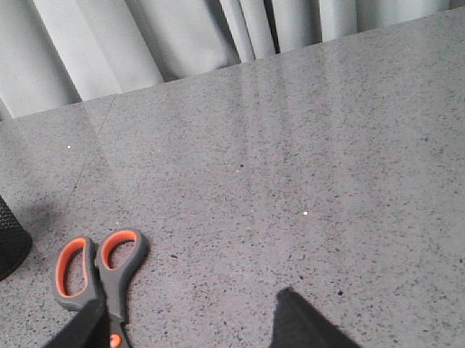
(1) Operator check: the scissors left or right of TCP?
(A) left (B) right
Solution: A
